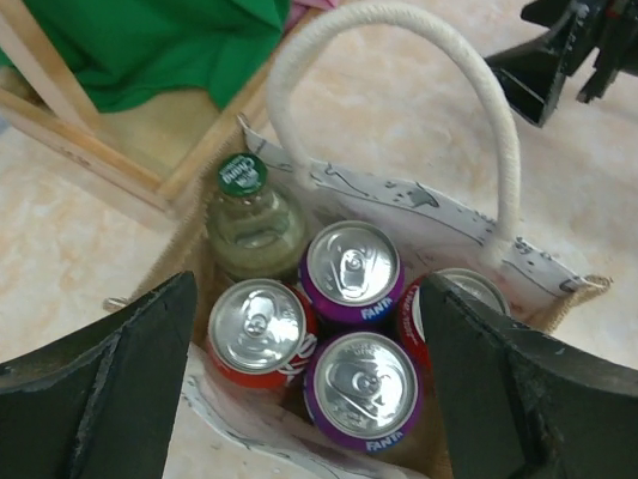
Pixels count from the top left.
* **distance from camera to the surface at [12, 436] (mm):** 57
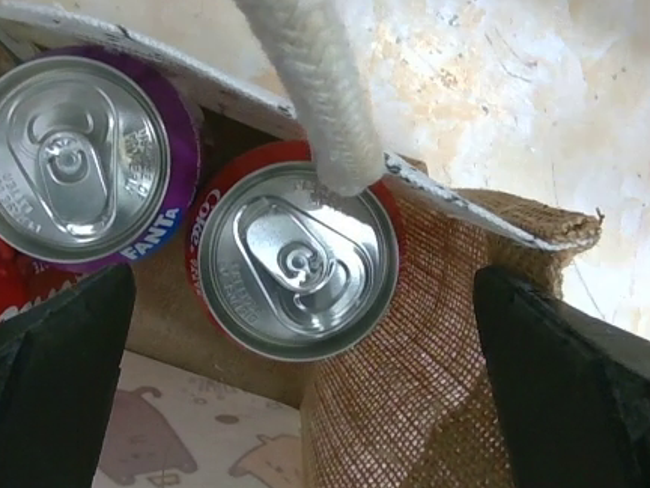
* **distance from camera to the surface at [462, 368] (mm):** 157
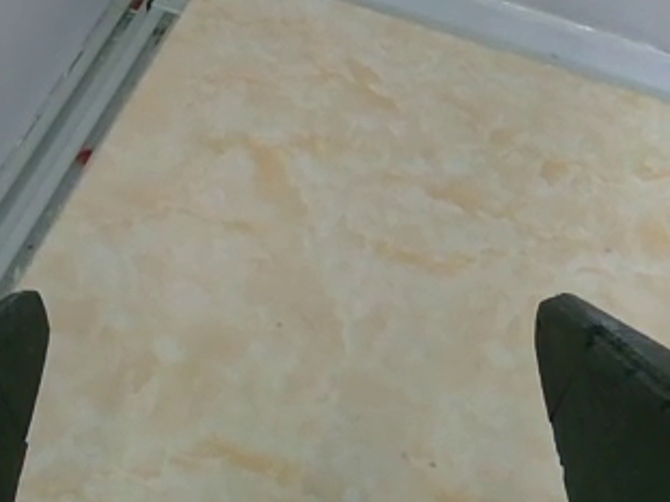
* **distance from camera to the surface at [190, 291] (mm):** 448
